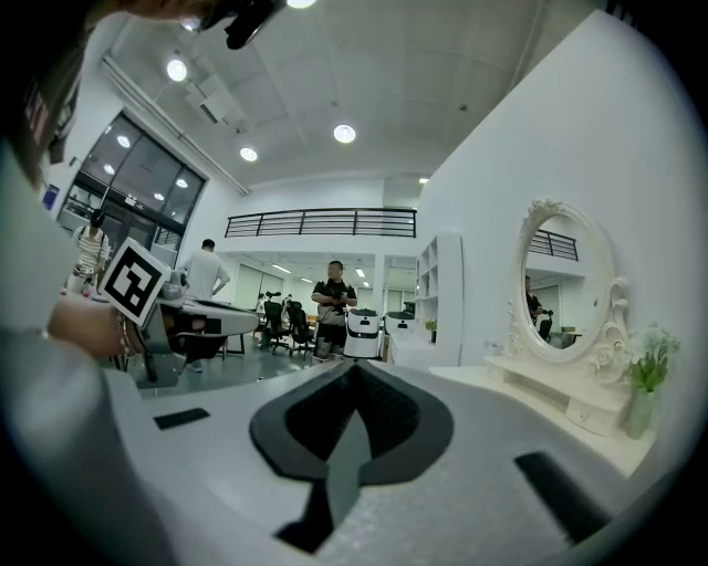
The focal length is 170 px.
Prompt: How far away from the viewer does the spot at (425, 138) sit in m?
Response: Roughly 3.76 m from the viewpoint.

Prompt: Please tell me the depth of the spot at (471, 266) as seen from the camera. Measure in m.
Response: 1.29 m or so.

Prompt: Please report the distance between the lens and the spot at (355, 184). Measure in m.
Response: 4.67 m, roughly.

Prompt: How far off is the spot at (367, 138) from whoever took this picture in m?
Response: 3.90 m.

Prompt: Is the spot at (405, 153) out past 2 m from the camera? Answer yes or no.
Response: yes

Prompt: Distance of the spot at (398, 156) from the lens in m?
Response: I'd estimate 4.14 m.

